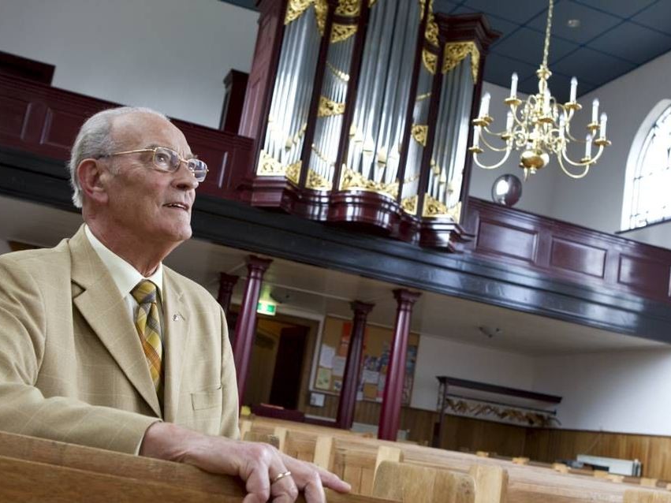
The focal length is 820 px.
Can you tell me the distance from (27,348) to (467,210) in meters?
8.72

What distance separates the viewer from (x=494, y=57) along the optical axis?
12933mm

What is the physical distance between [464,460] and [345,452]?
127cm

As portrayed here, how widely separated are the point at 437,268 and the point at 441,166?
119cm

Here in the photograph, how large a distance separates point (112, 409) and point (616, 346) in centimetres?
1146

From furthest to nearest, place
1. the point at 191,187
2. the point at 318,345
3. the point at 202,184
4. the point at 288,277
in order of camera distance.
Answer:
1. the point at 318,345
2. the point at 288,277
3. the point at 202,184
4. the point at 191,187

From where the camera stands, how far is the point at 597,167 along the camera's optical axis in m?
13.3

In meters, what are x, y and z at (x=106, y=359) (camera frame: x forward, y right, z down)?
(1.65, -0.46, 0.22)

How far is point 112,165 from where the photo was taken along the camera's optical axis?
187 centimetres

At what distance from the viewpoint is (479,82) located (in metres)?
10.0

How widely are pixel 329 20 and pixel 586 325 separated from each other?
4875mm

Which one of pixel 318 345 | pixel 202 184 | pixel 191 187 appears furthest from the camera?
pixel 318 345

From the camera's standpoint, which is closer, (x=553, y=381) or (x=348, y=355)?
(x=348, y=355)

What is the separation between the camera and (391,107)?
9290 millimetres

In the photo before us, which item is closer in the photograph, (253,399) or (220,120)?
(220,120)

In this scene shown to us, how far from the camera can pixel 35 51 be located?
11.5 metres

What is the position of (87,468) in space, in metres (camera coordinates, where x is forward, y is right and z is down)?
(1.01, -0.30, 0.27)

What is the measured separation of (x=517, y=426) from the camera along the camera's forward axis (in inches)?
562

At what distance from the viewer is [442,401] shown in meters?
12.4

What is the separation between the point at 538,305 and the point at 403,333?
1703 mm

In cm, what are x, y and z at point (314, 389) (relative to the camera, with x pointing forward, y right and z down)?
(1317, -34, 222)

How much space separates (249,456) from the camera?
3.67 ft

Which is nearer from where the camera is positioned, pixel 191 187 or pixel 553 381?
pixel 191 187
